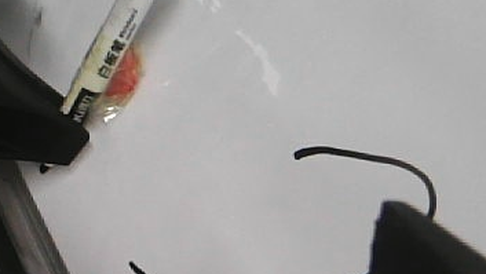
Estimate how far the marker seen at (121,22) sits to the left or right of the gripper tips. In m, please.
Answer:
Probably 0.017 metres to the left.
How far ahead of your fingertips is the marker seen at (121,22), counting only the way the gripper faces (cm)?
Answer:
20.2 centimetres ahead.
